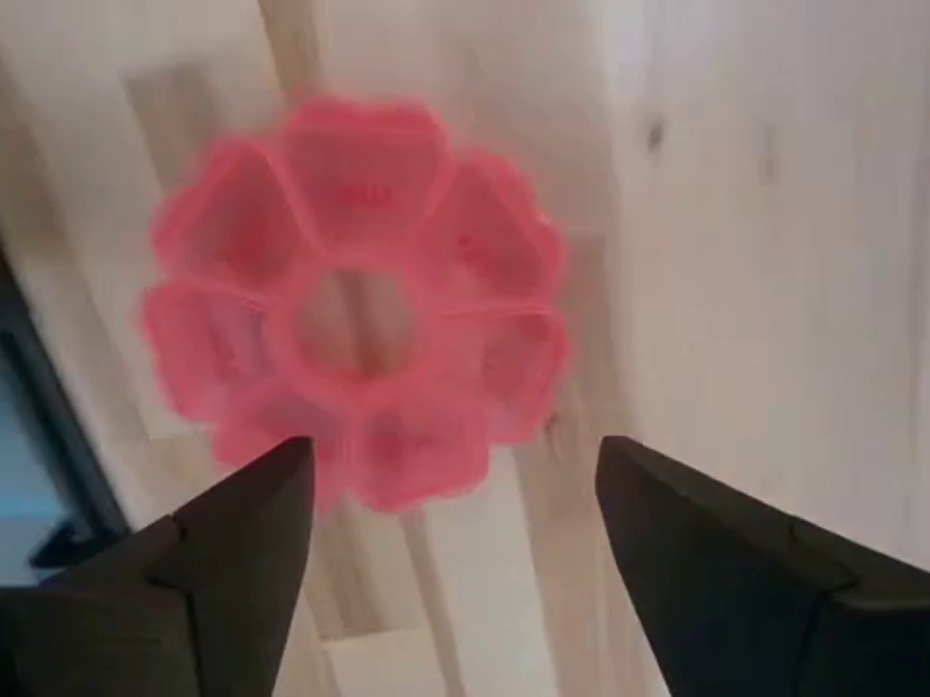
How far must I translate sideways so my jaws align with the pink round disc at (357, 301)? A rough figure will do.
Answer:
Left by 1 inch.
In the approach direction, what's the distance between the fingertips and the pink round disc at (357, 301)? A rough figure will do.
Answer:
~4 inches.
